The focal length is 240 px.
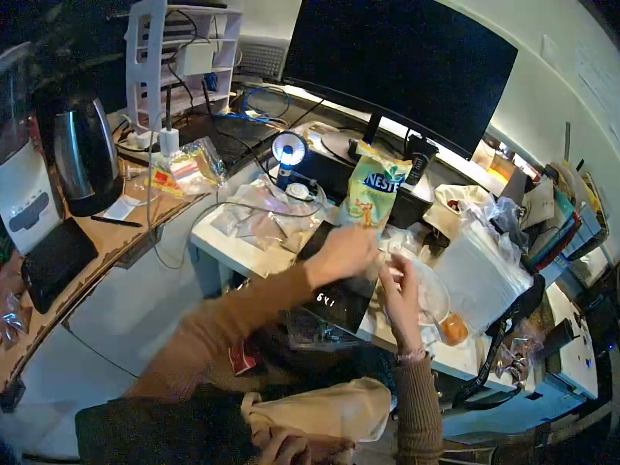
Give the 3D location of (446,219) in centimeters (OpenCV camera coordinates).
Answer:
(34.7, -3.4, 53.3)

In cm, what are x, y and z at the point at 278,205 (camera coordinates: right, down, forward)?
(-7.0, -6.1, 52.8)

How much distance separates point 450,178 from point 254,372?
1.05m

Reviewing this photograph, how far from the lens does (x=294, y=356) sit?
2.229 ft

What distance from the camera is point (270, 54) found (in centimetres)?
79.0

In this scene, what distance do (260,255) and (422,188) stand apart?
44.8cm

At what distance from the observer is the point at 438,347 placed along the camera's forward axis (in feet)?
1.27

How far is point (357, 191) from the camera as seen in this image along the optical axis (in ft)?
1.68

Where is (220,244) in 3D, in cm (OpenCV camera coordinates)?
(-17.5, 2.3, 44.4)

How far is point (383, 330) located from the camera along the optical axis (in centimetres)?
40.7

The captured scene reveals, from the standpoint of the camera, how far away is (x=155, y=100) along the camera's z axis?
1.464 ft

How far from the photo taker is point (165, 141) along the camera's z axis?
1.417ft

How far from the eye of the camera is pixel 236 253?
0.44 metres

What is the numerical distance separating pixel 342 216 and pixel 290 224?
0.12m

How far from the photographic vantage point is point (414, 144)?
520mm

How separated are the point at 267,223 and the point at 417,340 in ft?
1.18
